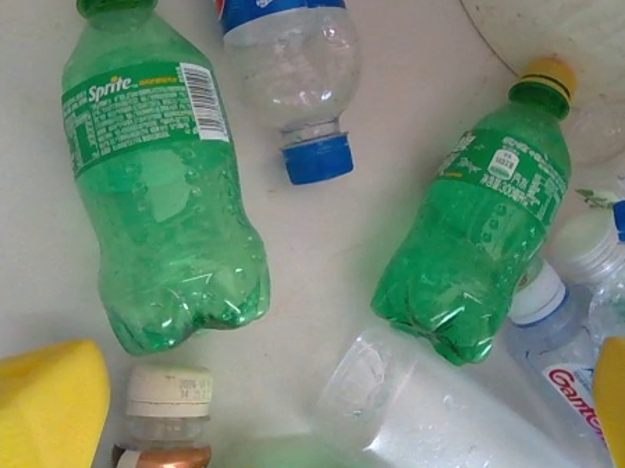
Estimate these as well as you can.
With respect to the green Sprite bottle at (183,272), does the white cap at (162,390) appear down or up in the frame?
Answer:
Down.
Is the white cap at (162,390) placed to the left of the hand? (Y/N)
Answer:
Y.
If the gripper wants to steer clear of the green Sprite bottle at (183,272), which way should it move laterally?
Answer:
Right.
